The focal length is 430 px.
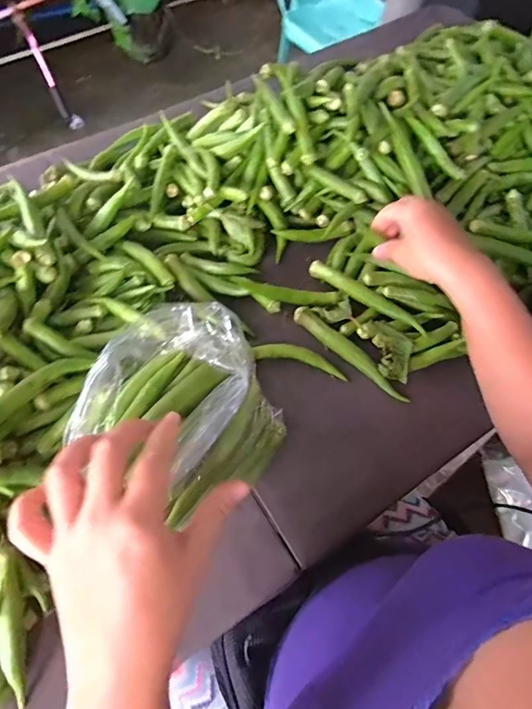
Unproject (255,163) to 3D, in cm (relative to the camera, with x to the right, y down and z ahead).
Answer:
(-1.5, -26.5, 59.3)

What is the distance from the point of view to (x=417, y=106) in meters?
0.569

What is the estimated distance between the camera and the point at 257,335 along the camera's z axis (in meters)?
0.549

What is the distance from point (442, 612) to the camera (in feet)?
1.037

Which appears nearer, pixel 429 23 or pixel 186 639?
pixel 186 639

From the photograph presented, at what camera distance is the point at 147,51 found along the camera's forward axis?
1936 millimetres

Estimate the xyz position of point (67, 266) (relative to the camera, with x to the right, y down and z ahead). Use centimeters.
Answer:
(-24.1, -10.7, 52.0)

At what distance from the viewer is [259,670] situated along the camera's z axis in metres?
0.429

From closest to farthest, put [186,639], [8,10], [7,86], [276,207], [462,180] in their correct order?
[186,639] → [462,180] → [276,207] → [8,10] → [7,86]

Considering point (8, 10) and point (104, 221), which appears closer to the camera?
point (104, 221)

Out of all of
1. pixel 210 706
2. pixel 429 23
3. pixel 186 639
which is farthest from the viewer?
pixel 429 23

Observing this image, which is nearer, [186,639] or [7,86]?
[186,639]

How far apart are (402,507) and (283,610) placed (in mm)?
236

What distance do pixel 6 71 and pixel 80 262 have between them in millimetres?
1931

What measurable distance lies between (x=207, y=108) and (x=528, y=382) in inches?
27.08

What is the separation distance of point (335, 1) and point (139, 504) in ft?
6.016

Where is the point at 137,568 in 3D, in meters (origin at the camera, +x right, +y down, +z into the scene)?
(-0.067, 0.112, 0.225)

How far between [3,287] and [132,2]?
190.9 centimetres

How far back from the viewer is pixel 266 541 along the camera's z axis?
0.438 metres

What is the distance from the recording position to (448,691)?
0.780 ft

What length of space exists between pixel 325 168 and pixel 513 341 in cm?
34.1

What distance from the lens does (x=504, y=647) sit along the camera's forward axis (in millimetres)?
239

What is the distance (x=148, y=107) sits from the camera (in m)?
2.095
